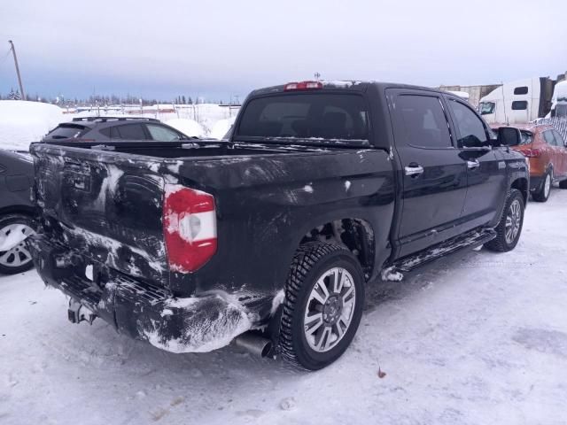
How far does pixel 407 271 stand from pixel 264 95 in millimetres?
2091

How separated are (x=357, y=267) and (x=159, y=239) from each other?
4.94 ft

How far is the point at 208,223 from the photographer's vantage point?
222 cm

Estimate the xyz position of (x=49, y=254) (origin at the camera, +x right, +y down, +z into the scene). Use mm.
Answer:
(-1563, 281, 2990)

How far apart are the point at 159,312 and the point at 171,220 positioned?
48cm

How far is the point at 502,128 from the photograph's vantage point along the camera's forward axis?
491 cm

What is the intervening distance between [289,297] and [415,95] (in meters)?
2.21

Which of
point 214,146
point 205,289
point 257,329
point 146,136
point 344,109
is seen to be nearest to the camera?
point 205,289

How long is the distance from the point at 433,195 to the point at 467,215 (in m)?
0.94

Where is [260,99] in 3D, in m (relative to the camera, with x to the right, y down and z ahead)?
(-0.22, -1.09, 4.32)

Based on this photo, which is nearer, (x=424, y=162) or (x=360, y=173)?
(x=360, y=173)

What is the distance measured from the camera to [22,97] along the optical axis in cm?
3347

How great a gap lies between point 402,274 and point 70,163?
2.60 metres

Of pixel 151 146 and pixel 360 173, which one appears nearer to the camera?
pixel 360 173

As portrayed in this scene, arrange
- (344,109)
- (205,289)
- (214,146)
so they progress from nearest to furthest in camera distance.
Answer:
(205,289) < (344,109) < (214,146)

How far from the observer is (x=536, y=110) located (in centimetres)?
1898

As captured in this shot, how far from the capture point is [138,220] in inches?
91.7

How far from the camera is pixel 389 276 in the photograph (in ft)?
11.8

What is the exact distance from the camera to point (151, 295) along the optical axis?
2365 millimetres

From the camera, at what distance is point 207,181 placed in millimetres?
2207

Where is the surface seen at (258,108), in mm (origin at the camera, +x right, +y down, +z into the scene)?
(-244, -1008, 4340)

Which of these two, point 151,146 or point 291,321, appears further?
point 151,146

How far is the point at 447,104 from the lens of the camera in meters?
4.32
